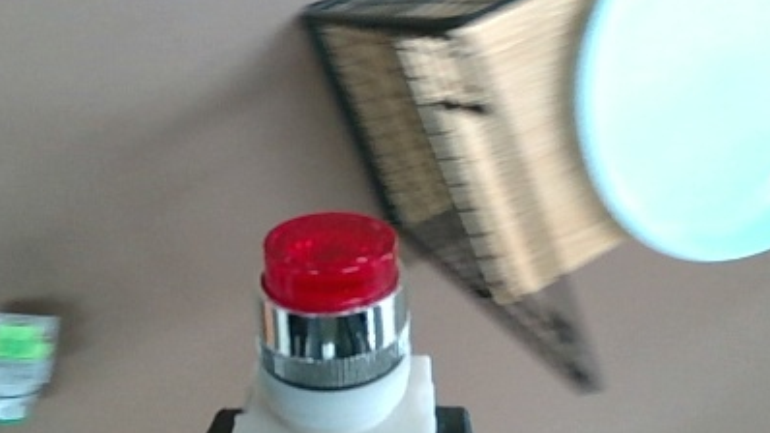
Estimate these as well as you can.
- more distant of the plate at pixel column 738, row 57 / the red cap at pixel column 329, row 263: plate
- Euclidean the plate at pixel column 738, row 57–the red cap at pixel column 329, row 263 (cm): 32
